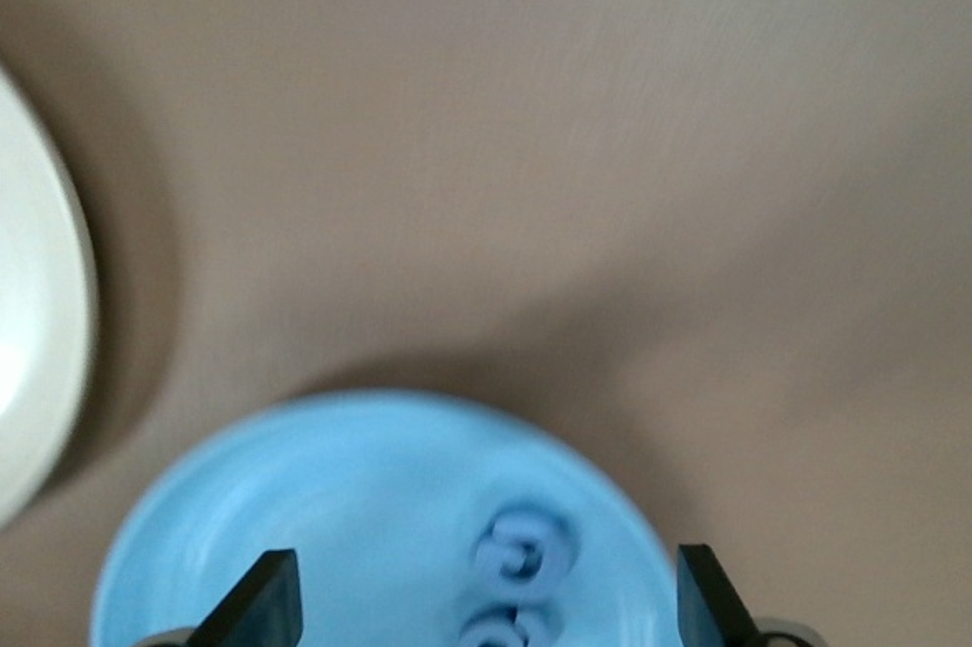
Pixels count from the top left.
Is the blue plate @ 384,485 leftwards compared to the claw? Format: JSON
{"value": true}
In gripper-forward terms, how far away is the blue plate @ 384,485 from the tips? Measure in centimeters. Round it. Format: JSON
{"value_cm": 5}
